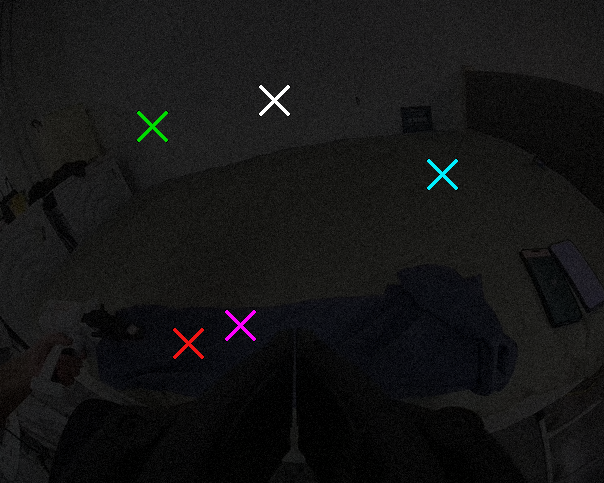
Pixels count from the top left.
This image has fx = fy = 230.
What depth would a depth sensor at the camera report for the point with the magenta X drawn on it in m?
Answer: About 0.329 meters
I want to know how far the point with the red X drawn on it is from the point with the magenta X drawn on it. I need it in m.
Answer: About 0.095 meters
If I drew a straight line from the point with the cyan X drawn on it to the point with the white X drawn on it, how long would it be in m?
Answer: About 0.920 meters
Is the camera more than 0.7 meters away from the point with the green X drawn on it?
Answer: Yes
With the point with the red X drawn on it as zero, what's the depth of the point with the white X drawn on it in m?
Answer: About 0.735 meters
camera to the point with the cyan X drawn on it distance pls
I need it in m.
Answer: About 0.550 meters
